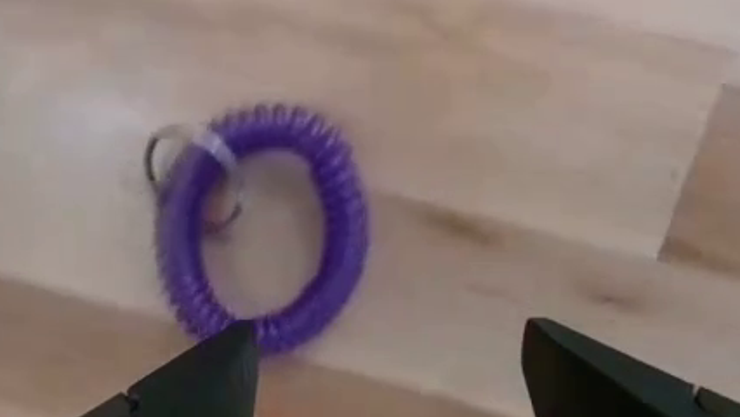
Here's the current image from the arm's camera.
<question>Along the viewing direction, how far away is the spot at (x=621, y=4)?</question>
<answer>12.3 cm.</answer>
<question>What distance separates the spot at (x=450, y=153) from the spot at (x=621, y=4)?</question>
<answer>4.6 cm.</answer>
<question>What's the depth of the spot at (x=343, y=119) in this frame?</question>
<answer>13.1 cm.</answer>
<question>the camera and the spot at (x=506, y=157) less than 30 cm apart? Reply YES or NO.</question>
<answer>YES.</answer>
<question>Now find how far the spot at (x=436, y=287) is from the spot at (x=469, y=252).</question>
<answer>1.1 cm.</answer>
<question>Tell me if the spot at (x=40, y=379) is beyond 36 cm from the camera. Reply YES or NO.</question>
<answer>NO.</answer>
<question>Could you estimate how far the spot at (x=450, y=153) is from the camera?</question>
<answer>12.9 cm.</answer>
